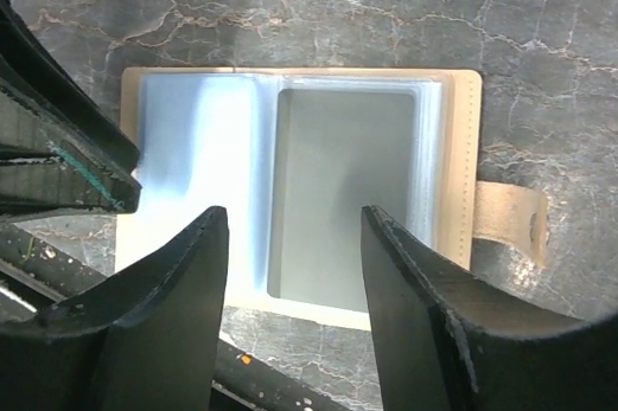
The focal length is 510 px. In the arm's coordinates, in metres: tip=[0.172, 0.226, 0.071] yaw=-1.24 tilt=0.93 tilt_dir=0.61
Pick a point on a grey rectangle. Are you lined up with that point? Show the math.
Grey rectangle: pixel (344, 132)
Spot straight below the gripper: (345, 200)
Error right in the picture ≈ 0.000 m
Error up in the picture ≈ 0.028 m
Picture right, in the arm's axes = (cos(yaw), sin(yaw)) = (cos(-1.24), sin(-1.24)) = (0.325, -0.946)
Picture up, in the arm's axes = (-sin(yaw), cos(yaw)) = (0.946, 0.325)
Move = error right * picture right + error up * picture up = 0.000 * (0.325, -0.946) + 0.028 * (0.946, 0.325) = (0.026, 0.009) m
Target = tip + move = (0.172, 0.226) + (0.026, 0.009) = (0.198, 0.235) m
Distance to move = sqrt(0.026^2 + 0.009^2) = 0.028 m
Lined up (within 0.02 m)? 0.028 >= 0.02, so no
